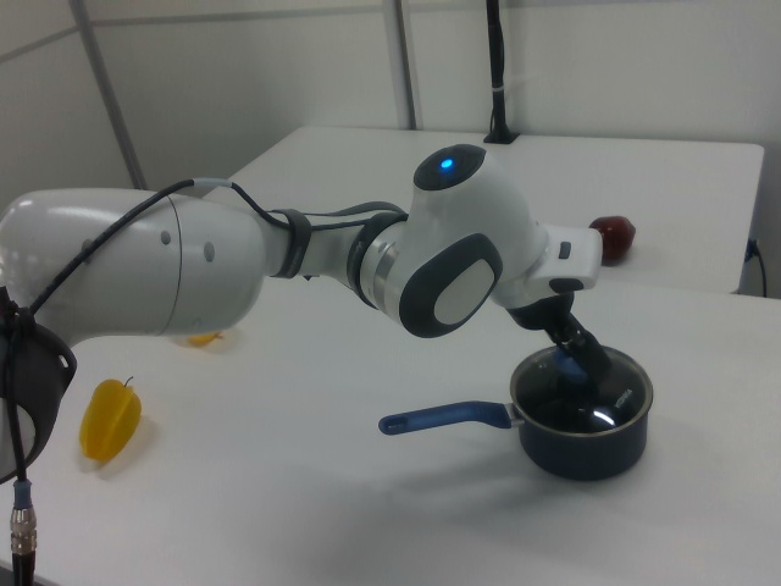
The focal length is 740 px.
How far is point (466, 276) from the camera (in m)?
0.669
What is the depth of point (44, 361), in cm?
47.3
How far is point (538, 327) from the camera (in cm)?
80.1
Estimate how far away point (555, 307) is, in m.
0.783
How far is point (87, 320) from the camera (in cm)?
51.2
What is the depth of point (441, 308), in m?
0.673
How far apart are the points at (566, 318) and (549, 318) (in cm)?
2.3
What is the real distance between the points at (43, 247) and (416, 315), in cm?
31.9
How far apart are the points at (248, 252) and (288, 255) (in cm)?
14.6
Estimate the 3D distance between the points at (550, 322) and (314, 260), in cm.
26.4
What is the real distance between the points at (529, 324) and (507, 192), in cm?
17.9
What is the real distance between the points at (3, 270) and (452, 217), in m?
0.361
